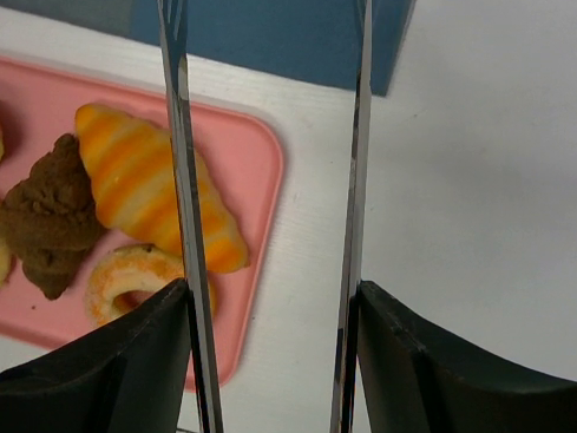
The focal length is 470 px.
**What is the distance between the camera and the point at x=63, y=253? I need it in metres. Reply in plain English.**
In this image, the depth of the point at x=63, y=253 is roughly 0.327 metres.

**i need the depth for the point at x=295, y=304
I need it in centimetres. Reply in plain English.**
From the lens, the point at x=295, y=304 is about 35.3 centimetres away.

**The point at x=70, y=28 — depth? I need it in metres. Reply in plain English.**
The z-distance from the camera to the point at x=70, y=28 is 0.322 metres.

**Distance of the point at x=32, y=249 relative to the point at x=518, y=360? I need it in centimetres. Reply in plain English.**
The real-world distance between the point at x=518, y=360 and the point at x=32, y=249 is approximately 36.2 centimetres.

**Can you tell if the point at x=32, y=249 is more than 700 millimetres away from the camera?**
no

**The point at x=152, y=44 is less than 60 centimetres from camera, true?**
yes

